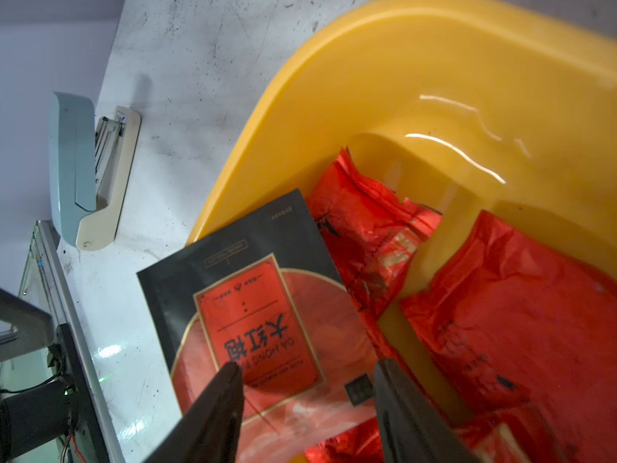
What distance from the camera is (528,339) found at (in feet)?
0.277

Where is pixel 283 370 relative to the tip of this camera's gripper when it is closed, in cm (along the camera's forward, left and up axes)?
(0.3, 0.9, 0.0)

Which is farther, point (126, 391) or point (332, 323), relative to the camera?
point (126, 391)

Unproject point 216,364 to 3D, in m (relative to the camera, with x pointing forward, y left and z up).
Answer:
(0.102, 0.036, -0.048)

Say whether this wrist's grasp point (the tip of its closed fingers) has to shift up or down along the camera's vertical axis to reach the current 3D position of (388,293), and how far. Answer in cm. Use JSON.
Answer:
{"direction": "up", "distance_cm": 2.4}

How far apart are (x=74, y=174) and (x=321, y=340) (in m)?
0.295

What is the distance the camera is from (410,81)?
9.1 centimetres

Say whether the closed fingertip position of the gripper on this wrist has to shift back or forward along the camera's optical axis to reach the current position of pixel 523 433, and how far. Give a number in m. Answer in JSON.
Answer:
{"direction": "back", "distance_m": 0.018}

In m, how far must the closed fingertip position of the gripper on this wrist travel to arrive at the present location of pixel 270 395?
0.017

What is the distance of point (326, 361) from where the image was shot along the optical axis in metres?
0.099

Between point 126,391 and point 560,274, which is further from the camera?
point 126,391

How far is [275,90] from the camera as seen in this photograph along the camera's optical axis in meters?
0.089

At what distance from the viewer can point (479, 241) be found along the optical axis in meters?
0.102

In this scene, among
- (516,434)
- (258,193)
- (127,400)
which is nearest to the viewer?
(516,434)

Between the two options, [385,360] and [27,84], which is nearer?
[385,360]

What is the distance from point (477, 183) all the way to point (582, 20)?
0.064 m

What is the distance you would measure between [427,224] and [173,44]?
0.279m

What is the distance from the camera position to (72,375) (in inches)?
13.45

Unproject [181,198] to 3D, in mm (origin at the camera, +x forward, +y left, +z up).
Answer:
(233, 115, 28)

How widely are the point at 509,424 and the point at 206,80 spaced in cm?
26.4

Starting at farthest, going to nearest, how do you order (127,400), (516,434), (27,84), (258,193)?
(27,84) → (127,400) → (258,193) → (516,434)

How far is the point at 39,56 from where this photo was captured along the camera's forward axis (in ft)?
1.133

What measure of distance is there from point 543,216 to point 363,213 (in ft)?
0.216

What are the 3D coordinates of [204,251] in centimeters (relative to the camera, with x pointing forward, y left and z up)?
(10.9, 4.4, -0.8)

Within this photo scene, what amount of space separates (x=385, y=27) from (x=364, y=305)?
3.73 inches

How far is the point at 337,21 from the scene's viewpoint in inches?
3.04

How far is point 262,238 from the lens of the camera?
0.353ft
